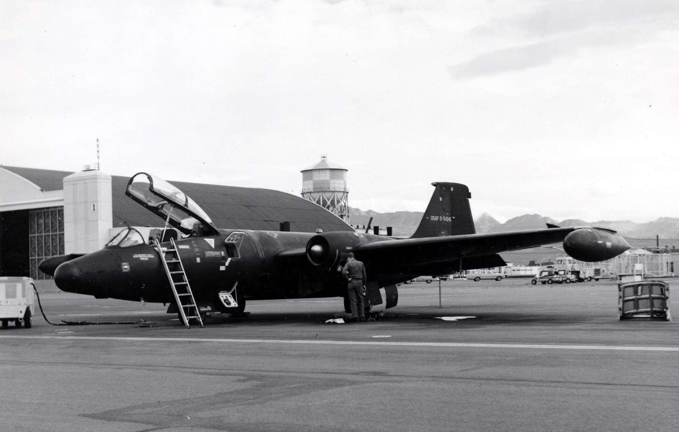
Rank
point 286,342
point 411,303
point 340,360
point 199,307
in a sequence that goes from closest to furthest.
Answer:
point 340,360 → point 286,342 → point 199,307 → point 411,303

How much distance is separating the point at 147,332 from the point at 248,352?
17.9 ft

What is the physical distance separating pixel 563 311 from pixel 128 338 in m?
12.2

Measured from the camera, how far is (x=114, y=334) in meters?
15.0

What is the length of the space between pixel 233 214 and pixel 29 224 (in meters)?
16.8

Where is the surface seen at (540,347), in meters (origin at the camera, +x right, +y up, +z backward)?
(3.03, -1.98, -10.51)

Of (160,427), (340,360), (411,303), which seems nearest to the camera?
(160,427)

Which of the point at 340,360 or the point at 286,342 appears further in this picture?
the point at 286,342

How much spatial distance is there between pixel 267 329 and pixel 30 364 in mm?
6397

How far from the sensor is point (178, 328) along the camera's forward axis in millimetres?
16359

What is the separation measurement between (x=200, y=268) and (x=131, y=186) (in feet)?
8.82

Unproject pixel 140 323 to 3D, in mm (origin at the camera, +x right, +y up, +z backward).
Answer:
(-5107, -2756, -17969)

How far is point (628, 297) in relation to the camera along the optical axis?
16.8 m

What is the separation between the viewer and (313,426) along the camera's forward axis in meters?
5.70

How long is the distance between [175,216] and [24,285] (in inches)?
156

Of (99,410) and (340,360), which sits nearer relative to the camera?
(99,410)

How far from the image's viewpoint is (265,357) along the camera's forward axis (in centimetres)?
1018

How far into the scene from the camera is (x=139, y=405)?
6.67 m

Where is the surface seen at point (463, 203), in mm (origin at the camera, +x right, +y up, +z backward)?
(4059, 401, -22938)

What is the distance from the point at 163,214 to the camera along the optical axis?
17672 mm

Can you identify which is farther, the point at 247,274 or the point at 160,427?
the point at 247,274

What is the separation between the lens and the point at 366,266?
62.6 ft

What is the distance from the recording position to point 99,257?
52.4 feet
